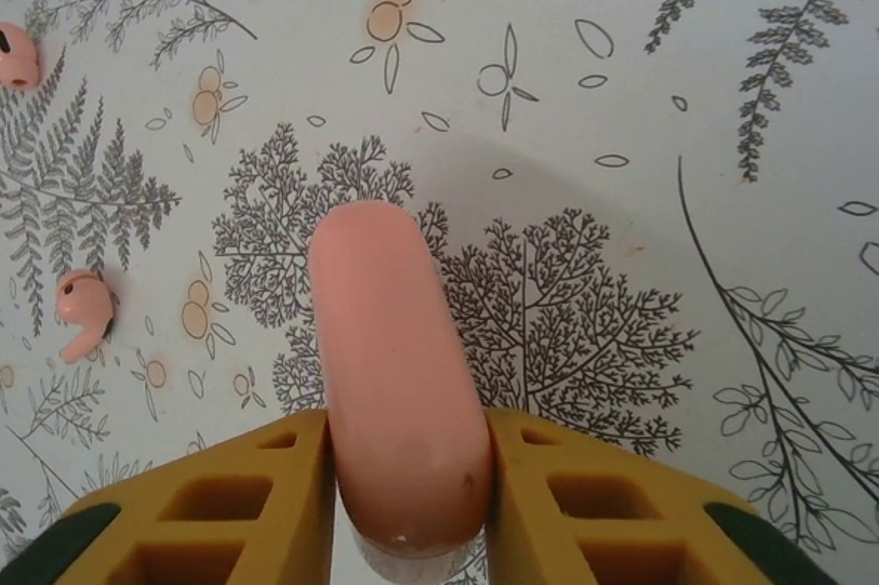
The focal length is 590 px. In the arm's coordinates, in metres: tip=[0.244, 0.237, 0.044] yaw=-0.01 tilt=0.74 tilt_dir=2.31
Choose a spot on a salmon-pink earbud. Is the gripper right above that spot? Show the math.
Salmon-pink earbud: pixel (11, 52)
Where the gripper would land: (409, 441)
Error right in the picture: about -0.170 m
Error up in the picture: about 0.102 m
Picture right, in the arm's axes = (cos(yaw), sin(yaw)) = (cos(-0.01), sin(-0.01)) = (1.000, -0.010)
Picture up, in the arm's axes = (-sin(yaw), cos(yaw)) = (0.010, 1.000)
Move = error right * picture right + error up * picture up = -0.170 * (1.000, -0.010) + 0.102 * (0.010, 1.000) = (-0.169, 0.104) m
Target = tip + move = (0.244, 0.237) + (-0.169, 0.104) = (0.075, 0.341) m
Length of the move = sqrt((-0.169)^2 + 0.104^2) = 0.198 m
Lined up (within 0.02 m)? 0.198 >= 0.02, so no
